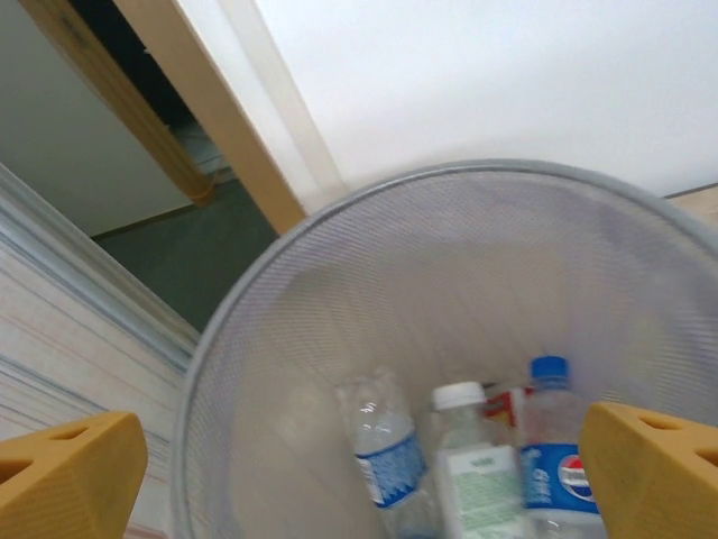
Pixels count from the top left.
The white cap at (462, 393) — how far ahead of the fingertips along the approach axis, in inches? around 7.9 inches
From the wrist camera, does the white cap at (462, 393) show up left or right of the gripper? right
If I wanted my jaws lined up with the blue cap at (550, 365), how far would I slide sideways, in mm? right 152 millimeters
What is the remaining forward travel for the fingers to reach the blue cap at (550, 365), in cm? around 20.5 centimeters
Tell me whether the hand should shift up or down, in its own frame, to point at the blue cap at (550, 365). down
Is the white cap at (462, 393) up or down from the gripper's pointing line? down
